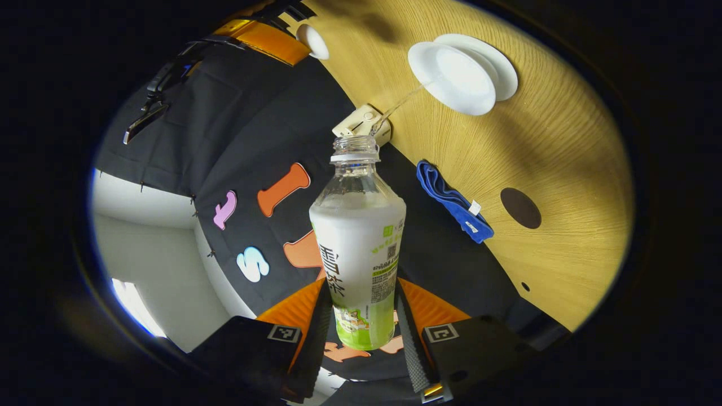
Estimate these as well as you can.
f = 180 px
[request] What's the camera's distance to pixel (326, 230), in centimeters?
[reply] approximately 8.2cm
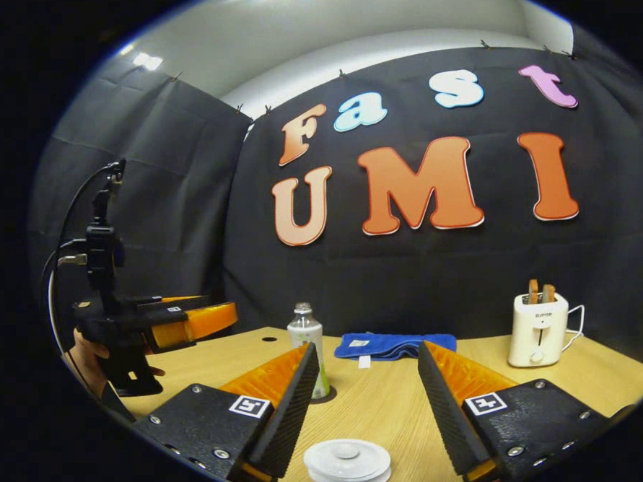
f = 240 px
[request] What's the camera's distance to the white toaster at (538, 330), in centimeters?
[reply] approximately 23.7cm
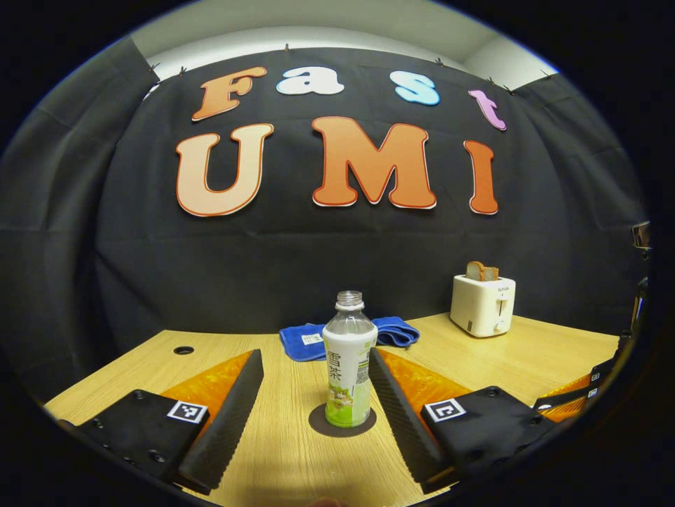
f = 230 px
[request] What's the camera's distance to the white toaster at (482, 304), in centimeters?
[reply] approximately 45.4cm
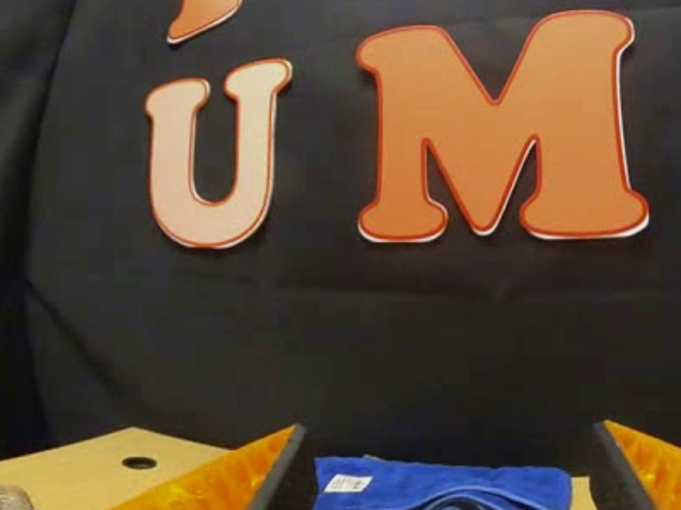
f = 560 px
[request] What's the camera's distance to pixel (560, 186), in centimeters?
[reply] approximately 55.9cm
